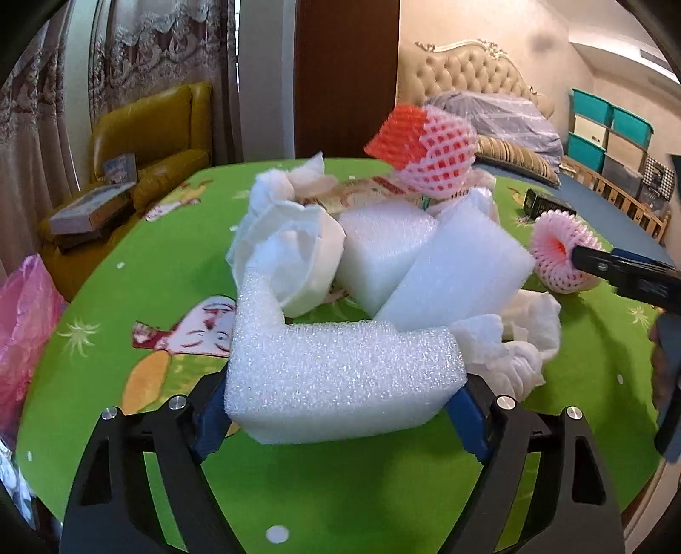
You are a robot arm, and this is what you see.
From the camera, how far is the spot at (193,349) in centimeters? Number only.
15.0
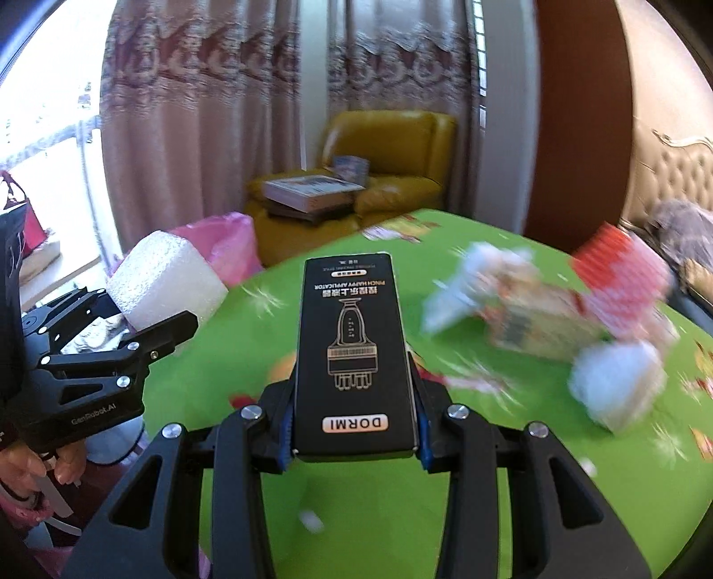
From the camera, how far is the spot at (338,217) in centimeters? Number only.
120.3
